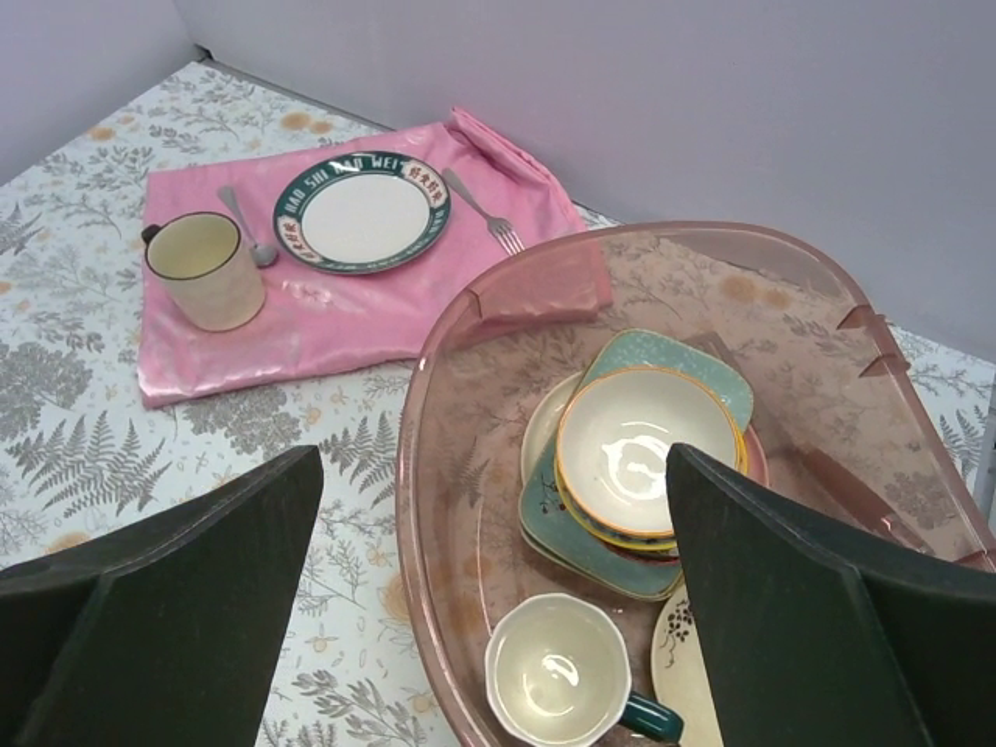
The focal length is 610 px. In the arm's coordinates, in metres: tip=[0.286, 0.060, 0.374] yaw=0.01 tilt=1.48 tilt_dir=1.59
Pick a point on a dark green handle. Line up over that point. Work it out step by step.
Dark green handle: pixel (645, 716)
Spot straight below the gripper: (500, 656)
Offset right in the image ≈ 0.082 m
Offset up in the image ≈ -0.030 m
Image right, in the arm's axes = (cos(yaw), sin(yaw)) = (cos(0.01), sin(0.01)) = (1.000, 0.010)
Image up, in the arm's axes = (-sin(yaw), cos(yaw)) = (-0.010, 1.000)
Move = offset right · image right + offset up · image up = 0.082 · (1.000, 0.010) + (-0.030) · (-0.010, 1.000) = (0.082, -0.029) m
Target = tip + move = (0.286, 0.060) + (0.082, -0.029) = (0.368, 0.031) m
Length of the move = √(0.082² + (-0.029)²) = 0.087 m
Lined up already (within 0.02 m)? 0.087 ≥ 0.02, so no
